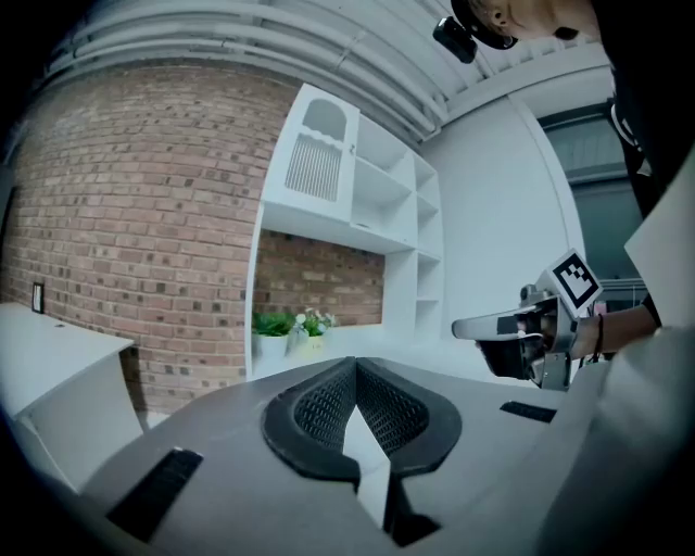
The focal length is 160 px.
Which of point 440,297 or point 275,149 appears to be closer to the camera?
point 275,149

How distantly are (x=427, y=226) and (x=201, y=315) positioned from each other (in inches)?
52.32

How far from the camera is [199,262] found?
54.0 centimetres

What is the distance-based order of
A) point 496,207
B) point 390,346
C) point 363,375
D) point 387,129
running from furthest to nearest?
point 387,129 > point 496,207 > point 390,346 > point 363,375

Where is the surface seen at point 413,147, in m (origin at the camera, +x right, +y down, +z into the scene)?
(0.639, -1.346, 1.378)

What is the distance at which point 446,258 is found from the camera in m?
1.179

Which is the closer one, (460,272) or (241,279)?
(241,279)

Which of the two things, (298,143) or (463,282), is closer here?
(298,143)

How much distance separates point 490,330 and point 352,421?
0.312 m

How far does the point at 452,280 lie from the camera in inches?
44.28

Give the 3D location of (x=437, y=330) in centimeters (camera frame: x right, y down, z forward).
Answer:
(52.3, 32.8, 91.2)

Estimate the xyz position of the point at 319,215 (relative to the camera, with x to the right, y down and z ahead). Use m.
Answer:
(-0.102, -0.200, 0.509)

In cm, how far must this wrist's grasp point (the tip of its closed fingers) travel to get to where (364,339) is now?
80.3

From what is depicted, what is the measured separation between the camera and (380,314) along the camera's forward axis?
3.456ft

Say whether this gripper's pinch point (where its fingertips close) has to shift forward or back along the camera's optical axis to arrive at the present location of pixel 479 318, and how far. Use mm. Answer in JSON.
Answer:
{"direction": "forward", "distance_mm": 53}

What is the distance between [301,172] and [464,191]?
126.0cm

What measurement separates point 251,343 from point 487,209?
5.147 ft

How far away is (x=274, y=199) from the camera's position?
424 millimetres

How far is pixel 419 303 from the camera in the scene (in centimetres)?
101.5

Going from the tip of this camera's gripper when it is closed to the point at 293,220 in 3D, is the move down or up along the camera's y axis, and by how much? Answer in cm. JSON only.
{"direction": "up", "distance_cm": 25.5}

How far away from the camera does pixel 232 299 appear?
0.615m

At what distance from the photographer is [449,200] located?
1182 mm

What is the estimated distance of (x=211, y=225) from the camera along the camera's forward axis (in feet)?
1.851

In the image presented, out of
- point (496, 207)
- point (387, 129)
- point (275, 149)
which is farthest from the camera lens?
point (387, 129)

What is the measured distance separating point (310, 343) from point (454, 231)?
1.258 m

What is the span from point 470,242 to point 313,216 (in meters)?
1.114

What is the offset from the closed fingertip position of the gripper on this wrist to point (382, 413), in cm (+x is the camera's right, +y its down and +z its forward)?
(1.0, 2.3, -3.4)
